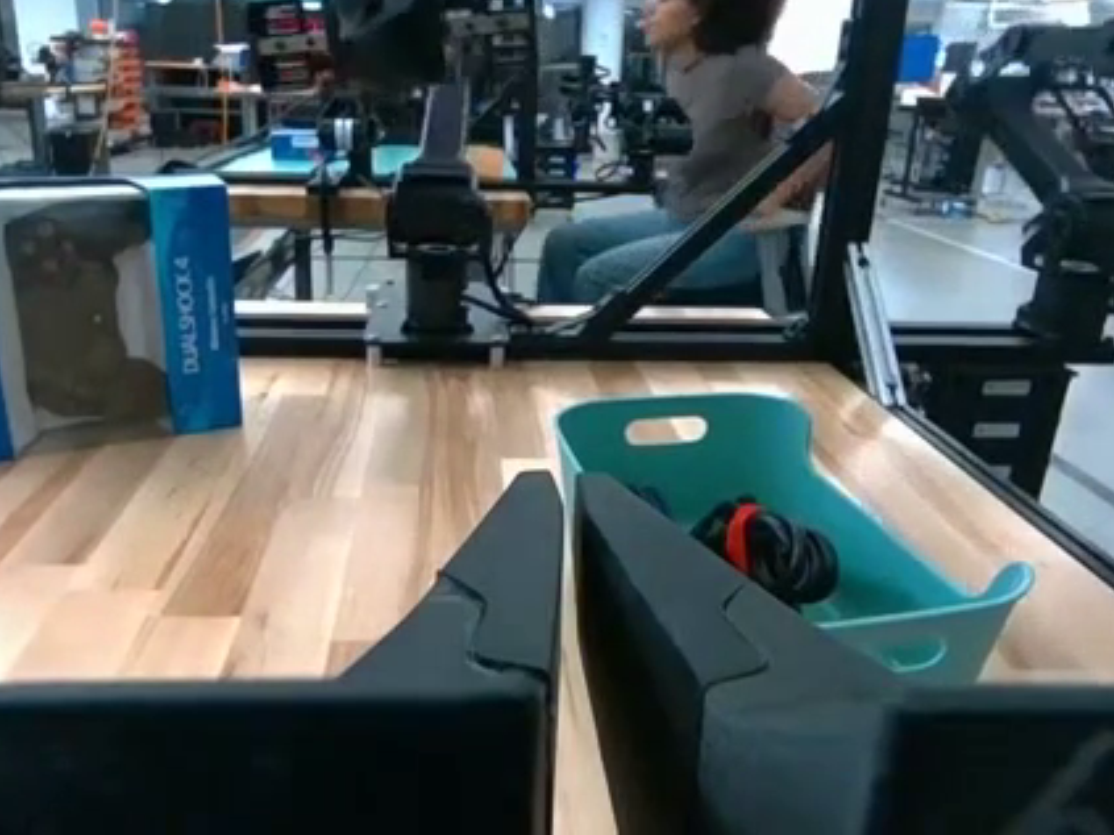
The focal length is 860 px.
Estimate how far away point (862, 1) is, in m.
0.675
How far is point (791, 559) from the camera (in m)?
0.358
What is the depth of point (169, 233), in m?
0.534
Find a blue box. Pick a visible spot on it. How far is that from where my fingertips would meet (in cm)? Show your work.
Where the fingertips would meet: pixel (587, 516), depth ~ 11.0 cm
Blue box: pixel (72, 269), depth ~ 52.8 cm
Forward = object depth - fingertip depth = 52.8 - 11.0 = 41.8 cm
Right of the fingertips ~ -28.1 cm
Down from the fingertips ~ -7.9 cm
Total distance = sqrt(forward**2 + right**2 + down**2) = sqrt(41.8**2 + (-28.1)**2 + (-7.9)**2) = 51.0 cm
